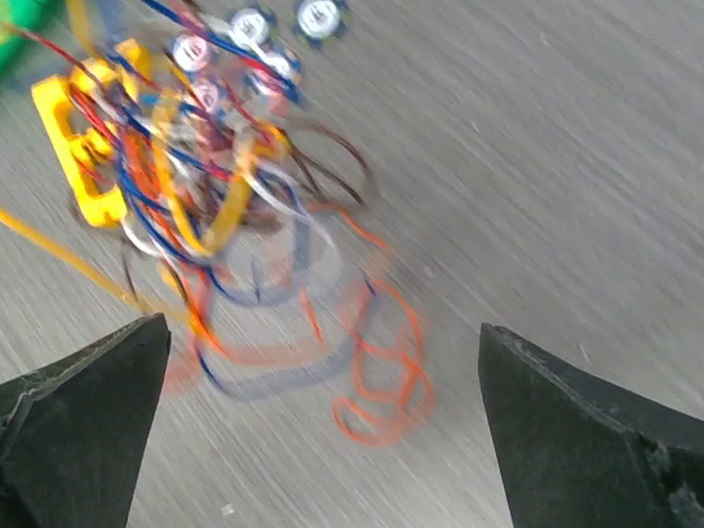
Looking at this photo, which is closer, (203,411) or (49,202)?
(203,411)

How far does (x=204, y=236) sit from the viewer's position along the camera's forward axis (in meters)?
0.372

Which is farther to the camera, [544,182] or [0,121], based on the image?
[0,121]

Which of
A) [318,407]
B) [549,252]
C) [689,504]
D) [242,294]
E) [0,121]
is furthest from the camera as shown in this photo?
[0,121]

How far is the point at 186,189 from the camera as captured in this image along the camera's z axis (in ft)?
1.217

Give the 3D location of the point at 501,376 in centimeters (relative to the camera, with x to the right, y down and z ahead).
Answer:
(3.4, 2.6, 13.0)

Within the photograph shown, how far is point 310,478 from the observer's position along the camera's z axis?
0.336 metres

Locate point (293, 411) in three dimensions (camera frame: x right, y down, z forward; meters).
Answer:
(-0.036, 0.091, 0.344)

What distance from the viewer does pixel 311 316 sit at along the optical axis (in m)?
0.349

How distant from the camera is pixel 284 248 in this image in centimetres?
36.0

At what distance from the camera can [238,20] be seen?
0.392m

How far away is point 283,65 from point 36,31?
0.227m

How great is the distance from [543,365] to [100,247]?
1.196ft

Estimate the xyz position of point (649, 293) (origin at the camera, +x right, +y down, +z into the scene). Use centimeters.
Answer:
(15.8, 1.6, 30.1)

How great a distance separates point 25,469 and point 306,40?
1.138ft

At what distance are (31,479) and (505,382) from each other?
0.311 feet

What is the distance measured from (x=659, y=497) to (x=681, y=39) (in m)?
0.323

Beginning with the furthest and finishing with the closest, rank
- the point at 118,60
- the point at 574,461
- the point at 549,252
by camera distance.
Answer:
the point at 118,60, the point at 549,252, the point at 574,461

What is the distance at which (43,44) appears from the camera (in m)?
0.441

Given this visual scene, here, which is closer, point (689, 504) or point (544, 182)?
point (689, 504)

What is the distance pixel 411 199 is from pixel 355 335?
0.089 meters

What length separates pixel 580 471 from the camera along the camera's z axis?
3.56 inches

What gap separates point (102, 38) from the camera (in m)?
0.425
